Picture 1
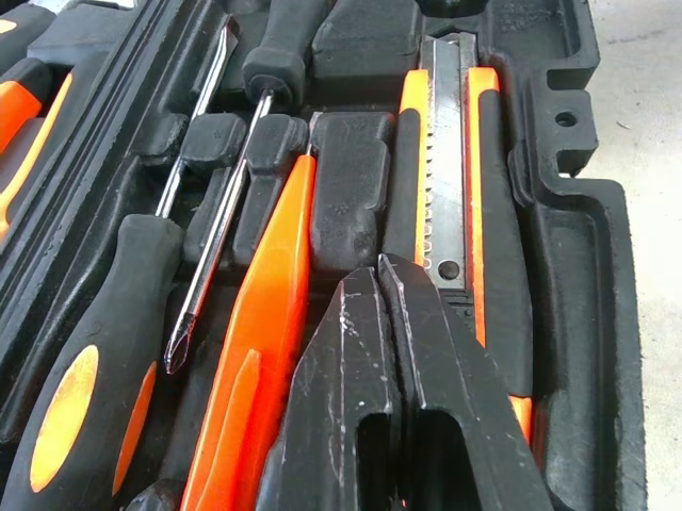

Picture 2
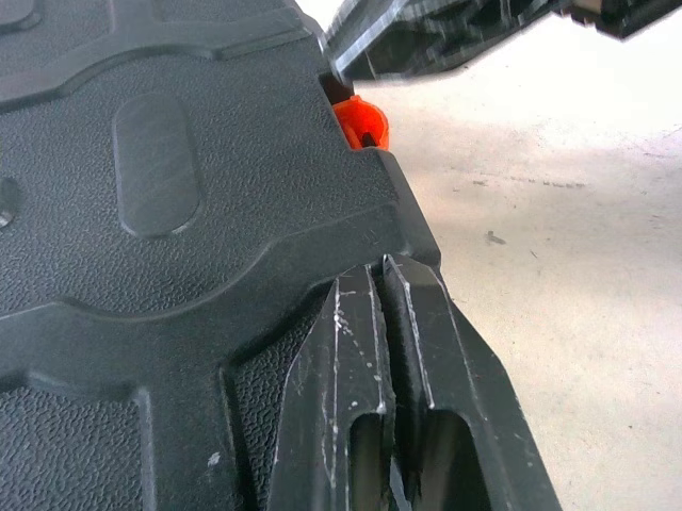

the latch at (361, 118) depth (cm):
14.7
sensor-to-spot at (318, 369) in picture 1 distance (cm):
6.3
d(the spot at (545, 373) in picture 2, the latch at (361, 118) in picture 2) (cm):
10.7
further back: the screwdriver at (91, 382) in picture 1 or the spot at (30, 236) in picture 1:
spot at (30, 236) in picture 1
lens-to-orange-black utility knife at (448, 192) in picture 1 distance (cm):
10.9
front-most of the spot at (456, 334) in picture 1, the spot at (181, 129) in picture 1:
spot at (456, 334) in picture 1
